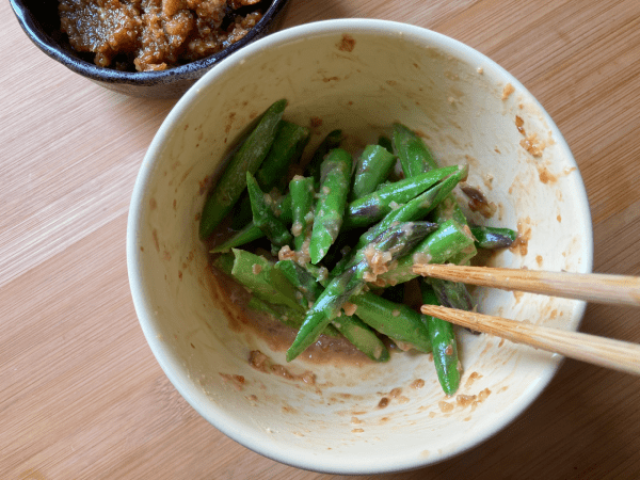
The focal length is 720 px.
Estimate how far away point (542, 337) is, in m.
0.21
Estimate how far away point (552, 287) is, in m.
0.21
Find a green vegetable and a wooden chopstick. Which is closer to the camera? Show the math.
Green vegetable: at (354, 281), depth ≈ 25.9 cm
Wooden chopstick: at (543, 283), depth ≈ 20.9 cm
Depths: 20.9 < 25.9
Closer to the camera: wooden chopstick
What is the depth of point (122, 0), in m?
0.29
